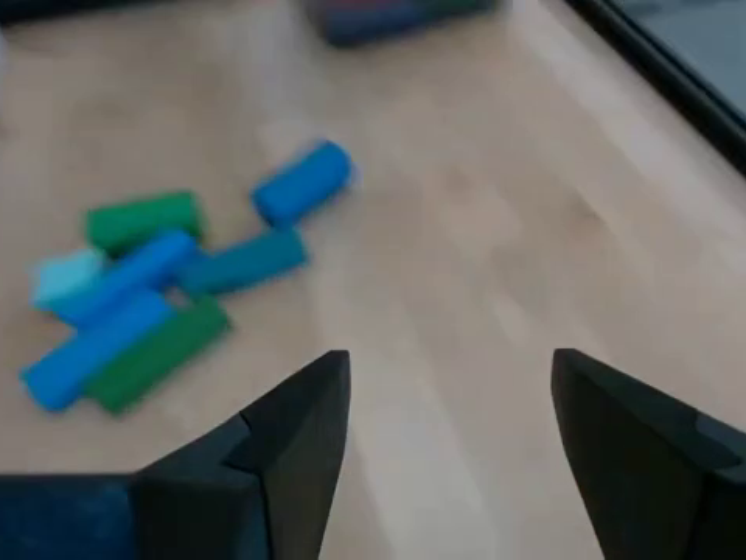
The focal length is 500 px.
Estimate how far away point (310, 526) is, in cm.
7.7
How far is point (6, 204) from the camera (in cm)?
33.0
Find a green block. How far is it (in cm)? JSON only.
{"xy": [174, 343], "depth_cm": 26.0}
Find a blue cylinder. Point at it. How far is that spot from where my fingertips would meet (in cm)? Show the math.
Where the fingertips would meet: pixel (454, 369), depth ≈ 10.9 cm
Blue cylinder: pixel (305, 184), depth ≈ 30.6 cm
Forward = object depth - fingertip depth = 30.6 - 10.9 = 19.7 cm
Right of the fingertips ≈ -7.1 cm
Down from the fingertips ≈ -7.9 cm
Straight-line distance = sqrt(forward^2 + right^2 + down^2) = sqrt(19.7^2 + (-7.1)^2 + (-7.9)^2) = 22.4 cm
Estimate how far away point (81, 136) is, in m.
0.37
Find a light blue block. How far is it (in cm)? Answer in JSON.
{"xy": [67, 273], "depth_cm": 28.0}
